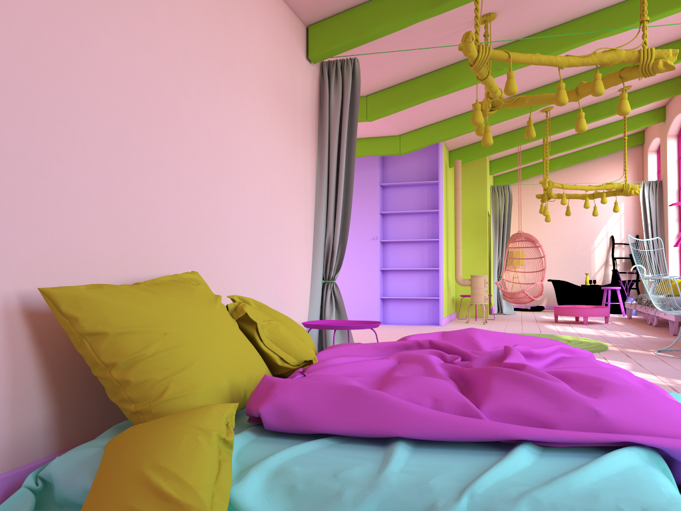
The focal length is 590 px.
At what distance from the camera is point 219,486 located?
65.7 inches

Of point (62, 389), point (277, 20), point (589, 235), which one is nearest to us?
point (62, 389)

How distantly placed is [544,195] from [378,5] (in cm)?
681

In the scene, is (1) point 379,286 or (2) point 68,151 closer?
(2) point 68,151

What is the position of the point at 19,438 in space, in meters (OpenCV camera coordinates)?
(-1.15, 0.63, 2.12)

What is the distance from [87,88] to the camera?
97.4 inches

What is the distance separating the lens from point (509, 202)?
12672 millimetres

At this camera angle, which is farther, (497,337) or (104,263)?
(497,337)

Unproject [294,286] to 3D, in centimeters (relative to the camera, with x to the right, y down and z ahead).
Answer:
(-37, 19, 474)

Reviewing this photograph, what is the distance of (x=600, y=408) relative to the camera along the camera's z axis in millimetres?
1936

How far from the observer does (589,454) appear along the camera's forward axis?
1887 mm

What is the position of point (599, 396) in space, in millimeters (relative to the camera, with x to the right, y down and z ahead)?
(880, 454, 2003)

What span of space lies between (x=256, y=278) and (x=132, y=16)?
72.4 inches

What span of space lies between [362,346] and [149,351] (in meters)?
1.25

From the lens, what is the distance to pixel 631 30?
7085 mm

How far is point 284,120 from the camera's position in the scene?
4.57 m

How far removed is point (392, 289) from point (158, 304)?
7851 millimetres

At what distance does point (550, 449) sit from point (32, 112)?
7.19 ft

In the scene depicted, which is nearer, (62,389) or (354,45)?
(62,389)

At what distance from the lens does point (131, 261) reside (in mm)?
2743

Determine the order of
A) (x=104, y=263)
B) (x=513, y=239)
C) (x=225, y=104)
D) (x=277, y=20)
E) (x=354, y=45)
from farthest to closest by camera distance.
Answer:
(x=513, y=239) → (x=354, y=45) → (x=277, y=20) → (x=225, y=104) → (x=104, y=263)

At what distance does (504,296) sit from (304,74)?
6.88 meters

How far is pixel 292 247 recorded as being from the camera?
15.4 feet
